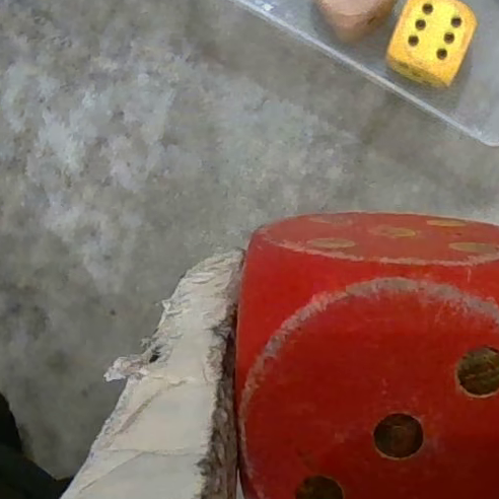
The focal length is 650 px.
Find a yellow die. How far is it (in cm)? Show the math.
Location: (435, 23)
Endpoints: (397, 24), (467, 52)
Span in pixels = sqrt((467 - 397)**2 + (52 - 24)**2) = 75 px
Physical span ~ 5.1 cm
Distance = focal length * physical span / span in pixels = 650 * 5.1 / 75 = 44.2 cm
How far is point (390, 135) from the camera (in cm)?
50.3
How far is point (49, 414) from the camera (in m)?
0.557
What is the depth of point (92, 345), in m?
0.545
